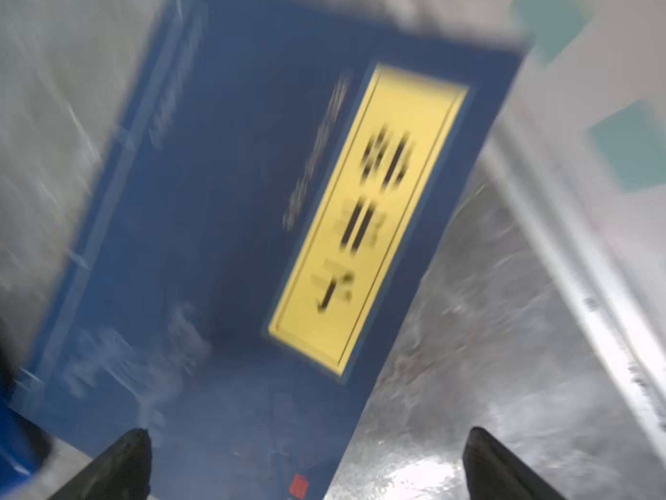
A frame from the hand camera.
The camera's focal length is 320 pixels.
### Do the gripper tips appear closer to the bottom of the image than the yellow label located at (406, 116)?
Yes.

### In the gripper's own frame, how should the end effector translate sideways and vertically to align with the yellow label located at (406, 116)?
It's 3.2 centimetres right and 8.3 centimetres up in the gripper's frame.

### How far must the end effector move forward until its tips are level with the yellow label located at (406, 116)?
The yellow label is 5.4 centimetres ahead.

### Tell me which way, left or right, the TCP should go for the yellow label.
That's right.

